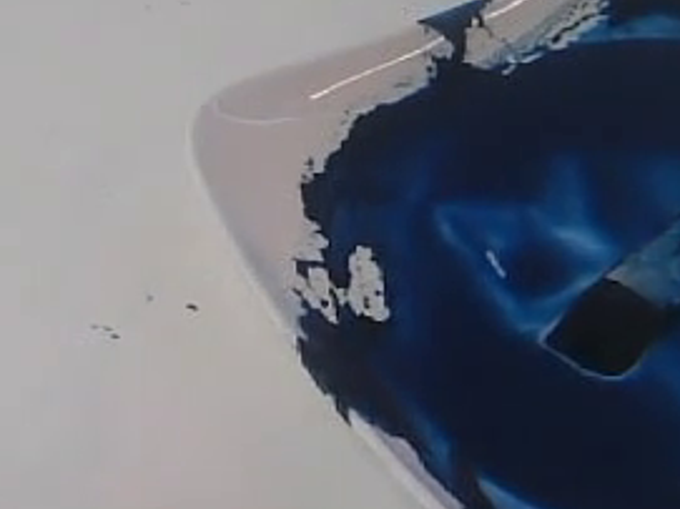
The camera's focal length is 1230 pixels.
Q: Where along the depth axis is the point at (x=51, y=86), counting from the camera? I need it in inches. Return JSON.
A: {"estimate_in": 15.8}
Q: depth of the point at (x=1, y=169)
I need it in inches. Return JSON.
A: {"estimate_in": 14.5}
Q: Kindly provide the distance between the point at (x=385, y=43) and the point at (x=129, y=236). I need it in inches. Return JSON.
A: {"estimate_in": 4.2}
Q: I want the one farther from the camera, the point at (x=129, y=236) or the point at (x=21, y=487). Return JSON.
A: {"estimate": "point at (x=129, y=236)"}
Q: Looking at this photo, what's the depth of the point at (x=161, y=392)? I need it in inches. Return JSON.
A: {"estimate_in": 12.1}
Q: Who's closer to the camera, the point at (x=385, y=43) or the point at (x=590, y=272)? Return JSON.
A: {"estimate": "point at (x=590, y=272)"}
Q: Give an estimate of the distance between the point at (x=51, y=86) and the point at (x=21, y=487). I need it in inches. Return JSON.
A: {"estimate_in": 6.5}
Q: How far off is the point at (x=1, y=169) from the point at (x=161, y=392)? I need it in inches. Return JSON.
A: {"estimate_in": 4.2}
